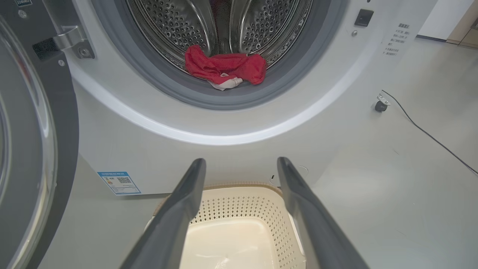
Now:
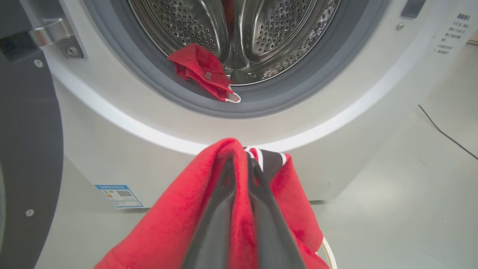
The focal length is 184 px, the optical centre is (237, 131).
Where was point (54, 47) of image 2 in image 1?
[70, 49]
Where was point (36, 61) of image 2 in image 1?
[59, 61]
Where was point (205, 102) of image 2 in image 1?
[197, 96]
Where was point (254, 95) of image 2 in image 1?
[240, 90]
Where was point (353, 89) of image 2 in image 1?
[321, 85]
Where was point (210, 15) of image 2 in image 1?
[200, 16]
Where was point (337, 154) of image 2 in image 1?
[312, 141]
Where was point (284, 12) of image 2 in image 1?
[268, 15]
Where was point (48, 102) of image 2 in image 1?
[68, 94]
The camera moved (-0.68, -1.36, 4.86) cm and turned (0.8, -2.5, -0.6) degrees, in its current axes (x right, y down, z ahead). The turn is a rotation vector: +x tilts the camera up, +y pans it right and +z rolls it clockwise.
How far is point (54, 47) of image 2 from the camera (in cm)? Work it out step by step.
In image 1: (70, 49)
Lens distortion: too large to triangulate
Depth by eye ≈ 18.2 cm
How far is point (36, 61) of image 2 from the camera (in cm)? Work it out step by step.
In image 1: (59, 61)
Lens distortion: too large to triangulate
Depth by eye ≈ 15.0 cm
